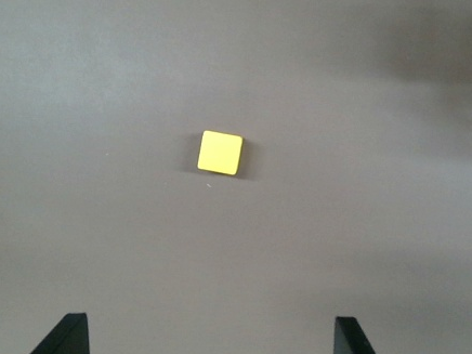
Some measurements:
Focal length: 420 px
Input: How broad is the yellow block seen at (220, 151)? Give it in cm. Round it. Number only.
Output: 5
